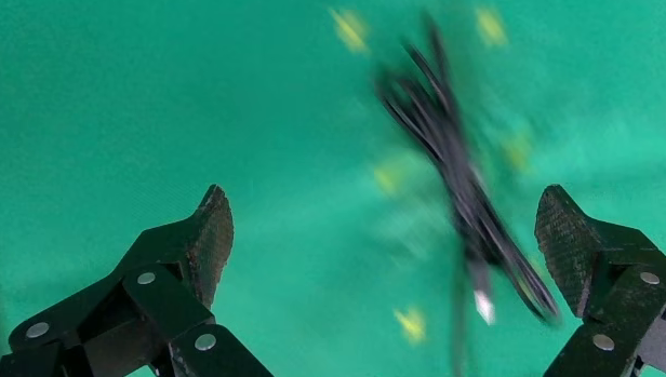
[INFO] distance from camera to the surface at (220, 122): 8.1 in.
[INFO] distance from camera to the surface at (410, 35): 8.3 in.
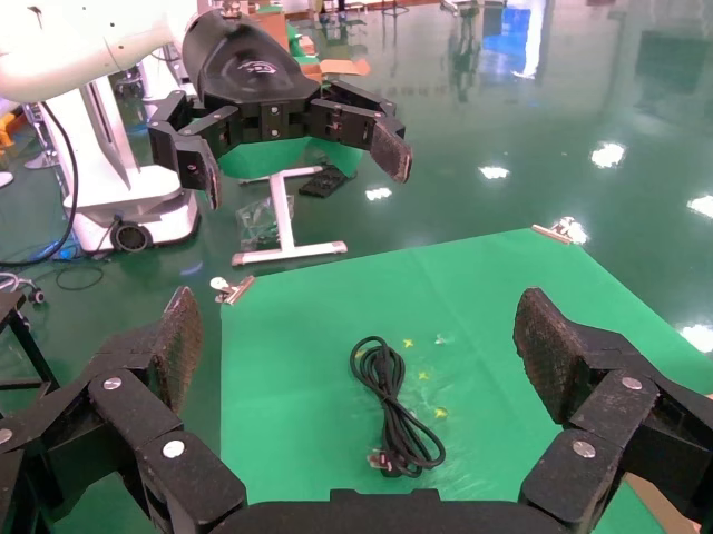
[INFO] distance from camera to the coil located at (398, 406): 21.6 in.
[INFO] distance from camera to the surface at (253, 382): 24.5 in.
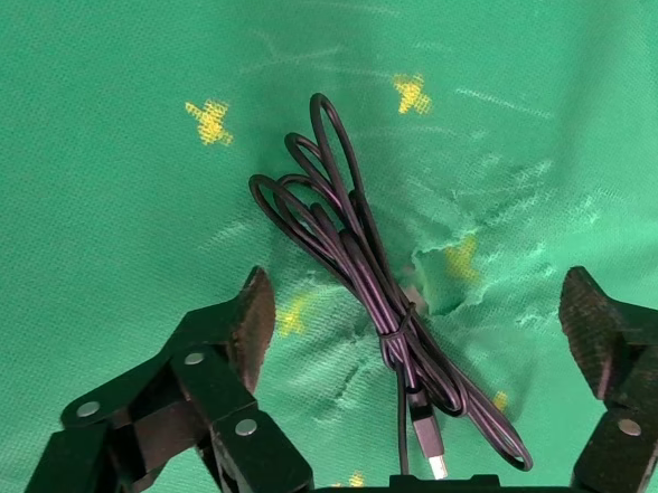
[INFO] distance from camera to the surface at (552, 299): 6.9 in.
[INFO] distance from camera to the surface at (161, 149): 6.2 in.
